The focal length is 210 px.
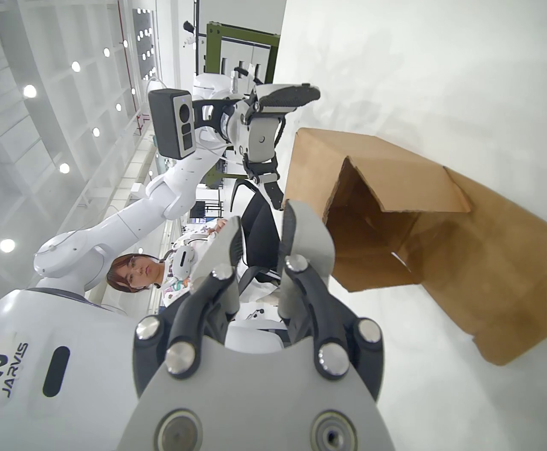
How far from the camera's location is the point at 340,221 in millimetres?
208

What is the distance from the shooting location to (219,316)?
0.076 metres

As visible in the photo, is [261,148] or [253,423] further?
[261,148]

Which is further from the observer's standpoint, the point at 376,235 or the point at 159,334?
the point at 376,235

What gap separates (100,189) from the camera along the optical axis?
4777mm

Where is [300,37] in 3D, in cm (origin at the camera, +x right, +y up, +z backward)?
(4.8, 29.8, -33.9)

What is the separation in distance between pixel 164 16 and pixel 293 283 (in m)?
6.655

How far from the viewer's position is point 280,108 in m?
0.201

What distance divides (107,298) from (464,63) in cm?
553.4

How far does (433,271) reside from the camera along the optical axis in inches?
5.63

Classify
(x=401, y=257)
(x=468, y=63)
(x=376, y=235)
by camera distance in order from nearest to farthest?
(x=468, y=63), (x=401, y=257), (x=376, y=235)

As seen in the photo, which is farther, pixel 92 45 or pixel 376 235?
pixel 92 45

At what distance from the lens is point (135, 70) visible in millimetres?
5260

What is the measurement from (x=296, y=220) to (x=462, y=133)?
4.94 inches

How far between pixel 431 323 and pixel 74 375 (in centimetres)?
47.6

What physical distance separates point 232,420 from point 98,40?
6966 millimetres

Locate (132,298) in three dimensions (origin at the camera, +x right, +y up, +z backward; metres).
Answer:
(-3.153, -1.962, -4.382)

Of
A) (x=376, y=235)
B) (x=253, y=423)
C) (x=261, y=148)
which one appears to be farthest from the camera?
(x=261, y=148)

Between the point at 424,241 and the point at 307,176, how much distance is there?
0.103 m

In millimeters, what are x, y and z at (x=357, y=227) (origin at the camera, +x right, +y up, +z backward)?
(85, -15, -202)

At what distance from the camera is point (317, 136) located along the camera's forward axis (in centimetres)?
15.8

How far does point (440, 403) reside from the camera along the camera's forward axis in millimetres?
131

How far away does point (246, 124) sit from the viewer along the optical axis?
0.776 ft
